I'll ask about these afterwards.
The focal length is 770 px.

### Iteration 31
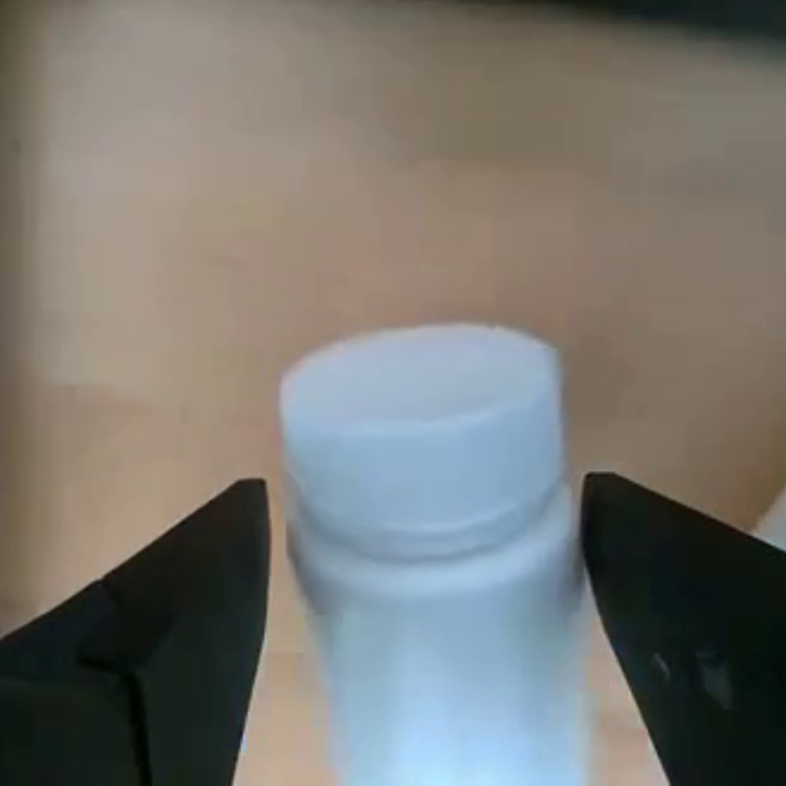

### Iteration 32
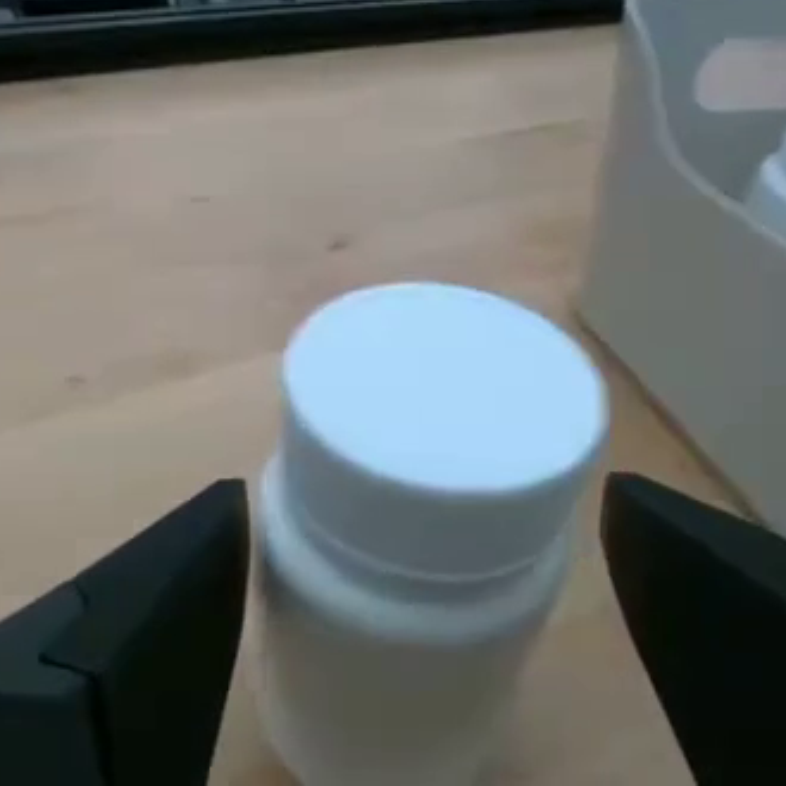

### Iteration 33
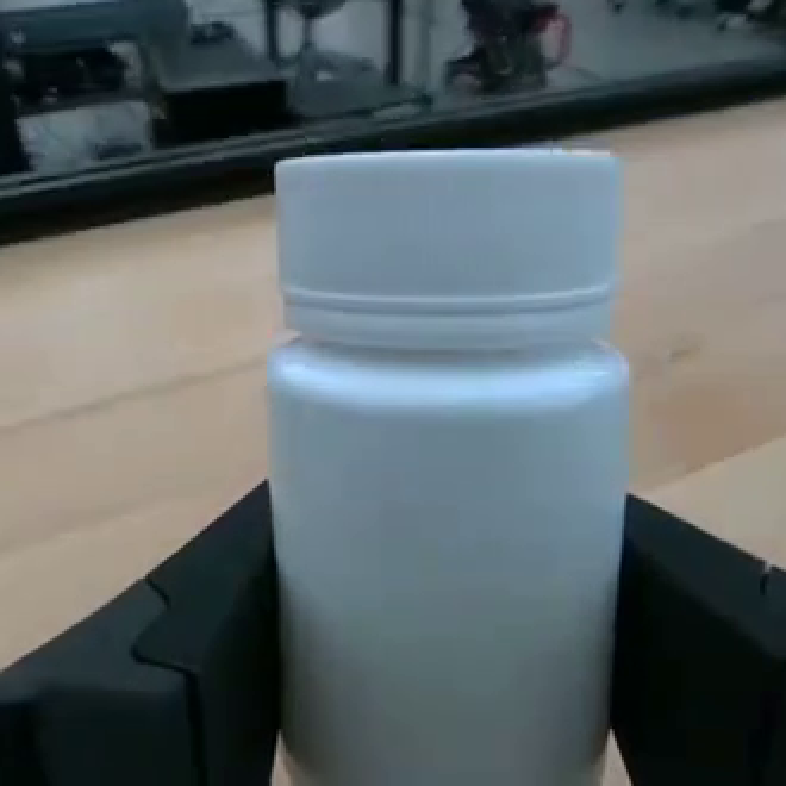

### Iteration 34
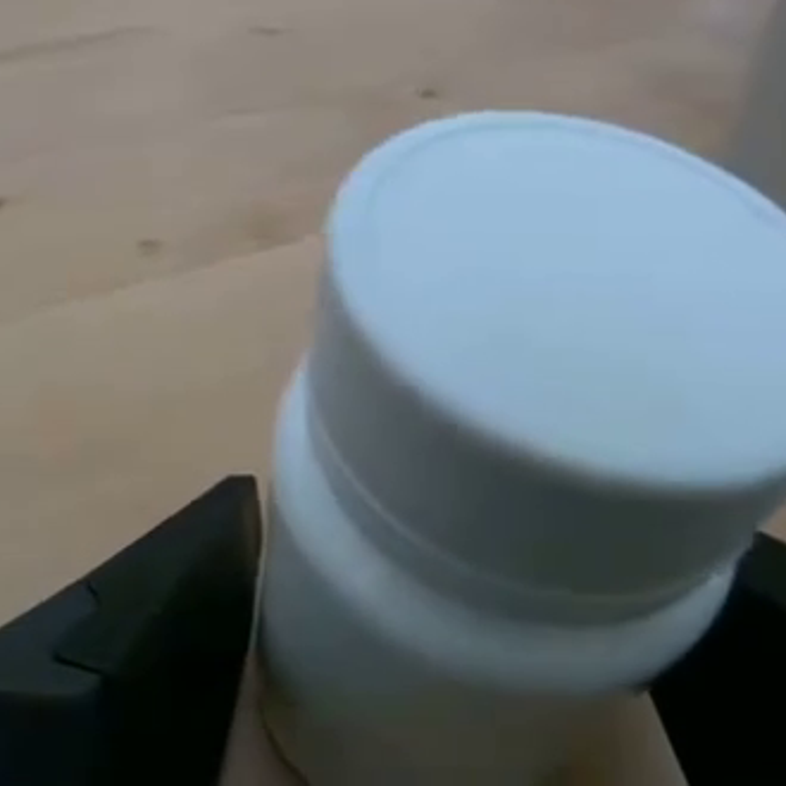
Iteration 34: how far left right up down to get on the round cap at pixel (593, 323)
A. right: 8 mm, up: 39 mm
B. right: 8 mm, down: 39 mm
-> A.

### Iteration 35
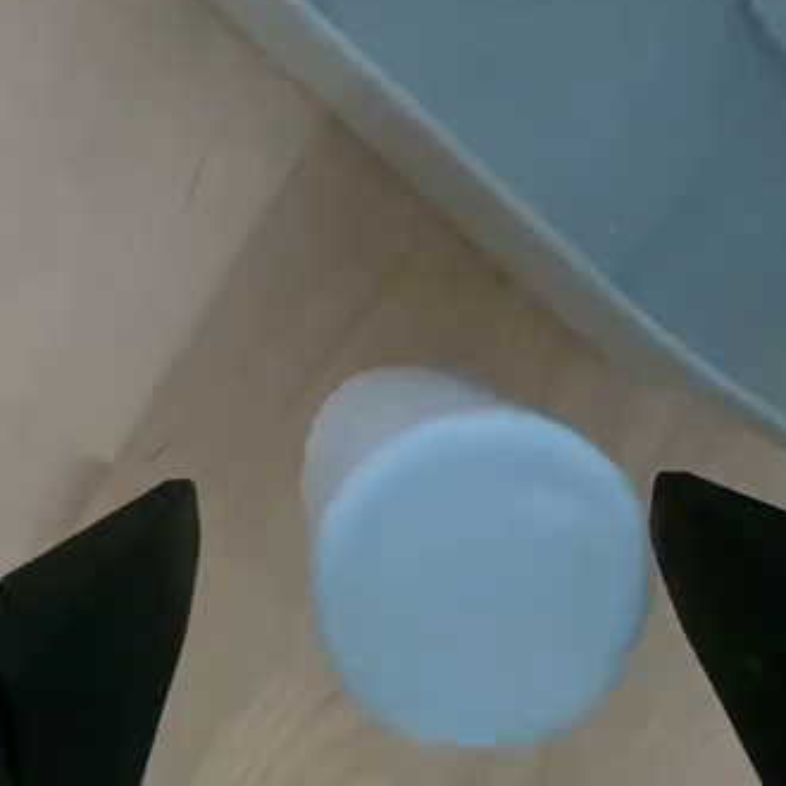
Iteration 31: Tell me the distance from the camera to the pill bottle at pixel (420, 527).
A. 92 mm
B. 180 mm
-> A.
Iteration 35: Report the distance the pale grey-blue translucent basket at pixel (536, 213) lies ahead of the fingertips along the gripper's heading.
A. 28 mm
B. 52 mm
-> B.
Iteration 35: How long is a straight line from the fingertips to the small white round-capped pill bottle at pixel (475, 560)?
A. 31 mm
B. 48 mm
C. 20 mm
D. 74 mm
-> A.
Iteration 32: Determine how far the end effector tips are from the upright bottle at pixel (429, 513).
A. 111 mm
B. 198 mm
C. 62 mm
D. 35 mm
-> D.
